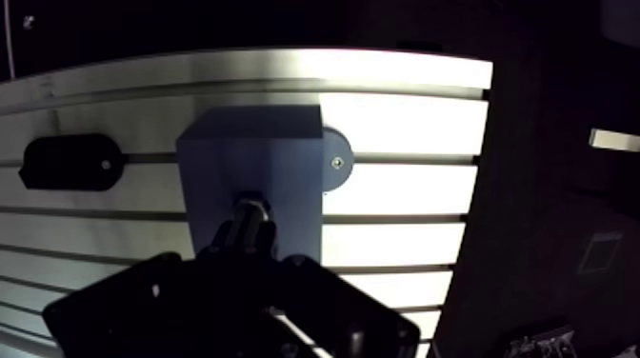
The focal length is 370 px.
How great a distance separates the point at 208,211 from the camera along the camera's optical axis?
7.43 inches

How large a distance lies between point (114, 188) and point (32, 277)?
7.55 inches

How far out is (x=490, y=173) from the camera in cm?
131.3

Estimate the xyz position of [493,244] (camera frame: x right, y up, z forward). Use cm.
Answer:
(78.4, -24.5, 146.3)

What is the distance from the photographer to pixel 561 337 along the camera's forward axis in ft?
5.501

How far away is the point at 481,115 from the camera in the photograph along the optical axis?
0.238 m

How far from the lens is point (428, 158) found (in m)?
0.259

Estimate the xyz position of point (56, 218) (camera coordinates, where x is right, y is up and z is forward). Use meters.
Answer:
(-0.240, -0.028, 0.274)

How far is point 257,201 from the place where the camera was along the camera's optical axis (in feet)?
0.593

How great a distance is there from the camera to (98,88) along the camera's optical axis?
224 millimetres

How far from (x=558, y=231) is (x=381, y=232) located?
1622 millimetres

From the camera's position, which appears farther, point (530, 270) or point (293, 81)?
point (530, 270)

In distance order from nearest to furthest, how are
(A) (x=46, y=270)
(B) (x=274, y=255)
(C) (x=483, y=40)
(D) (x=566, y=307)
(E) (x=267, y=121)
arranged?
(B) (x=274, y=255) < (E) (x=267, y=121) < (A) (x=46, y=270) < (C) (x=483, y=40) < (D) (x=566, y=307)

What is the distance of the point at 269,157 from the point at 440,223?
16.5 centimetres

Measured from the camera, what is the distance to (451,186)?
10.36 inches

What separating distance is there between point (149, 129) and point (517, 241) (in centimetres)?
162.5

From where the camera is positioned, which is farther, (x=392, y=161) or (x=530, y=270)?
(x=530, y=270)

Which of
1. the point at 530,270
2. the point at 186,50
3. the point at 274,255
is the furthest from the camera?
the point at 530,270

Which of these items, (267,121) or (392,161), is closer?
(267,121)

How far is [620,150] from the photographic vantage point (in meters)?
1.267

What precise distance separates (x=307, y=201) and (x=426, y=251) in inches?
5.82

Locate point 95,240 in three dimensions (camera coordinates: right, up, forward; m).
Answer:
(-0.199, -0.047, 0.284)

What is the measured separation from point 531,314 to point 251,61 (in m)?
2.067
